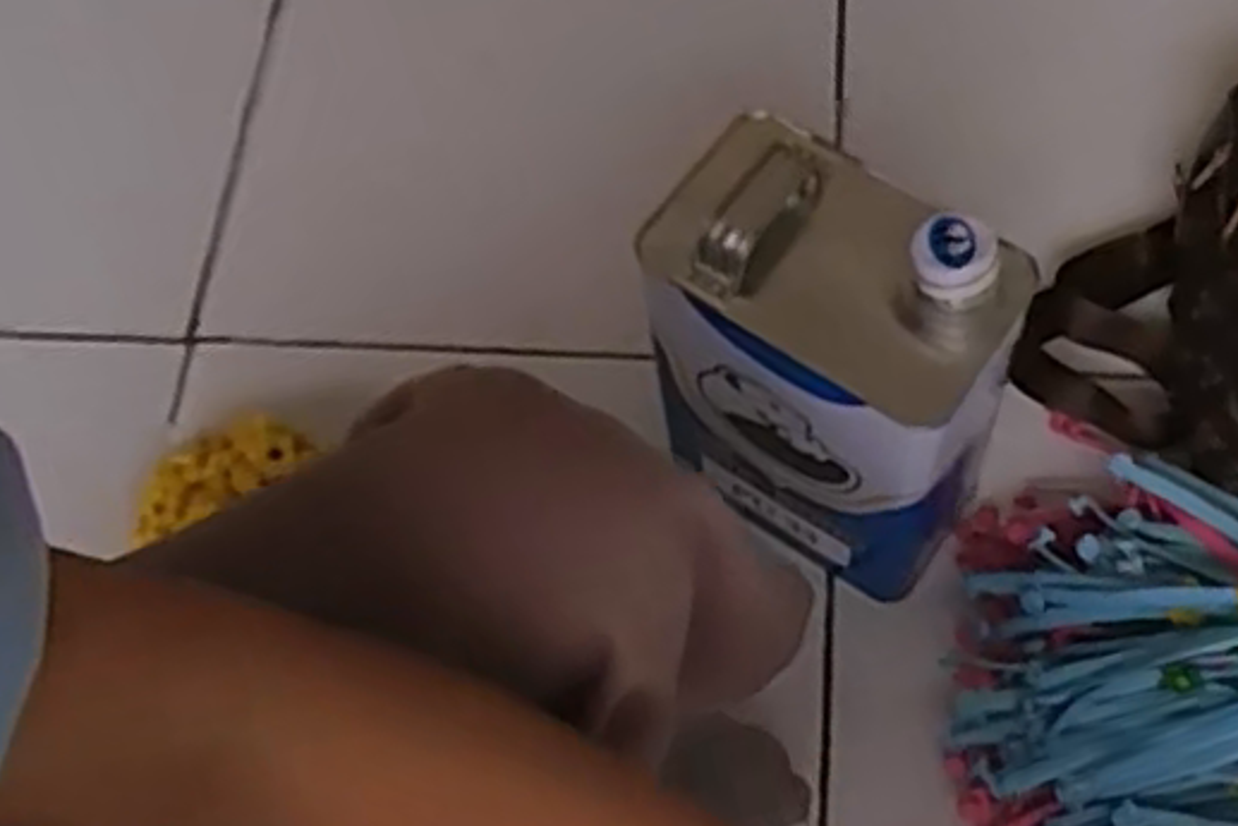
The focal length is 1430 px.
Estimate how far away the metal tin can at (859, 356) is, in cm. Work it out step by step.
Edge pixels: (635, 243), (992, 432)
True size ≈ 21.3 cm
Apparent size = √((992 − 635)² + (432 − 243)²) = 404 px
Depth = focal length × true size ÷ apparent size = 1430 × 21.3 ÷ 404 = 75.4 cm
